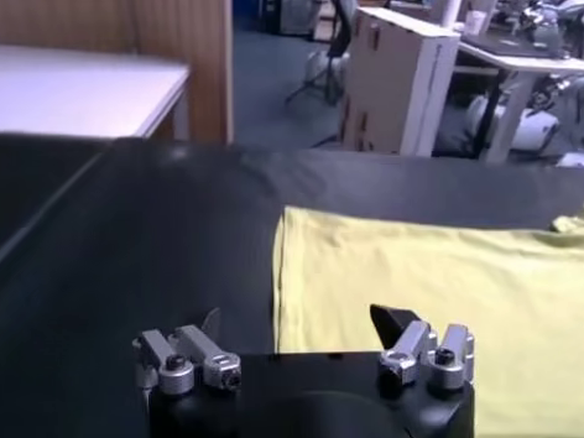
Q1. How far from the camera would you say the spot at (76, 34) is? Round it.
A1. 49 inches

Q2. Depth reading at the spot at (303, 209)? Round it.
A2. 19 inches

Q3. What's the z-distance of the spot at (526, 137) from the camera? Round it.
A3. 105 inches

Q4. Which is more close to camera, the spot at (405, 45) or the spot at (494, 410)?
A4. The spot at (494, 410)

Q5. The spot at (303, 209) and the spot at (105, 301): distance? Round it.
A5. 9 inches

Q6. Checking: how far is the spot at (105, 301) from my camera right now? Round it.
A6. 14 inches

